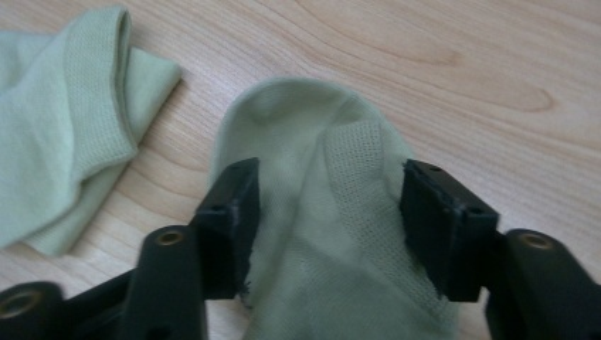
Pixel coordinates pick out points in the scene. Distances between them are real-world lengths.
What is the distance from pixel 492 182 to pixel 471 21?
7.5 cm

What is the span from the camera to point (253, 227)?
8.3 cm

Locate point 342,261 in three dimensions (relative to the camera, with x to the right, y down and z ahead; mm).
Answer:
(12, 25, 86)

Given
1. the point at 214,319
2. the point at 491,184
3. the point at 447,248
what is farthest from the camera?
the point at 491,184

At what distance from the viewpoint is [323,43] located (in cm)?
13.2

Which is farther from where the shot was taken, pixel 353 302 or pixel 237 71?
pixel 237 71

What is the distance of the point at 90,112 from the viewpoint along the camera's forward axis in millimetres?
102

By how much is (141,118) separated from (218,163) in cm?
4.2

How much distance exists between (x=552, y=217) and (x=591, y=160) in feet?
0.101

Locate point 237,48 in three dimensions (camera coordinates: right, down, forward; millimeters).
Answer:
(-27, -51, 130)

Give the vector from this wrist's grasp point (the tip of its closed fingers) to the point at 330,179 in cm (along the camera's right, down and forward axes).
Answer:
(0.0, -0.4, -2.1)

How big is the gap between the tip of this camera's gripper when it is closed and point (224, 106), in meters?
0.051

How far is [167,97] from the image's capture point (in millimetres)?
122

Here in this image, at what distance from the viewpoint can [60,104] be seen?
0.104 meters

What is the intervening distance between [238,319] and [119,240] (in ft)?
0.169

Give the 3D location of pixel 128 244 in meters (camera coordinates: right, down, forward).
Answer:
(-0.059, 0.026, 0.105)

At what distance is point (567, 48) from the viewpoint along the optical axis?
0.135 metres

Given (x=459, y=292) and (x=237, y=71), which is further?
(x=237, y=71)

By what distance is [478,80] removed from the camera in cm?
12.9

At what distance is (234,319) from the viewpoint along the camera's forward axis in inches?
3.43

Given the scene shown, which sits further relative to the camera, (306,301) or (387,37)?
(387,37)

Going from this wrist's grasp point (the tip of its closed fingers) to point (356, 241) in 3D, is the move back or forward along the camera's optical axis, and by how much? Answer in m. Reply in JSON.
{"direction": "back", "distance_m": 0.025}

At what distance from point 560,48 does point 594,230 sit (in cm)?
7.9

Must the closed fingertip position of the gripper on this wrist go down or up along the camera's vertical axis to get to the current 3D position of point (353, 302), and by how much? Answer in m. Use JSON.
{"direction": "down", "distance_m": 0.029}

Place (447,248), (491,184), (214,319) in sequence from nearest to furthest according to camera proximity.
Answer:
(447,248) → (214,319) → (491,184)

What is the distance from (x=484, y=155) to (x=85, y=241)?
0.148 m

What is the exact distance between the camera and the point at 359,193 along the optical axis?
9.0 cm
